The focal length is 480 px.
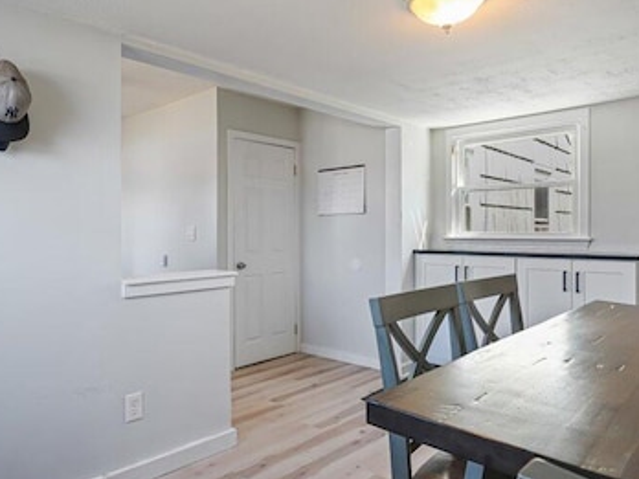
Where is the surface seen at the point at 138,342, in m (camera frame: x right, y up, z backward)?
(-0.86, -0.49, -2.31)

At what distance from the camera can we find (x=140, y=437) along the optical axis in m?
2.31

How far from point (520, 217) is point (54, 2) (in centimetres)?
331

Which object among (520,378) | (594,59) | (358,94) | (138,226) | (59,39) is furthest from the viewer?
(138,226)

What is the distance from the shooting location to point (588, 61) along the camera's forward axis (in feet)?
8.33

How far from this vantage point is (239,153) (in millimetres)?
4174

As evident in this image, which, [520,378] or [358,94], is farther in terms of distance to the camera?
[358,94]

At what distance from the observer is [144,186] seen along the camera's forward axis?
4684 mm

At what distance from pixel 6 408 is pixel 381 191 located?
9.88 feet

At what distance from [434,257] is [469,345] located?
218cm

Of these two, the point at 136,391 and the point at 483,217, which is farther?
the point at 483,217

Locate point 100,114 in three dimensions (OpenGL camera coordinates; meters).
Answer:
(-0.99, 0.56, -2.19)

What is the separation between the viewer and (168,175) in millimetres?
4433

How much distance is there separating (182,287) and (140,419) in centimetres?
66

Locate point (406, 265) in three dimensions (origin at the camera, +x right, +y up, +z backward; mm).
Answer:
(718, -214, -3939)

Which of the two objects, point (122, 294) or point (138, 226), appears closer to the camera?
point (122, 294)

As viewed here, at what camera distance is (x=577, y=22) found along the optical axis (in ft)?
6.82

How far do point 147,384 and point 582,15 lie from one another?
2.56 m

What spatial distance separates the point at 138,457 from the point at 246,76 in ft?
6.86

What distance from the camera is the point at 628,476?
2.26 ft

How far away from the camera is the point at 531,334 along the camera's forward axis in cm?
157

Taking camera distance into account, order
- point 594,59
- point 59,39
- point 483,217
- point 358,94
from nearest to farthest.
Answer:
1. point 59,39
2. point 594,59
3. point 358,94
4. point 483,217

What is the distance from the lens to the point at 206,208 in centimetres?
406
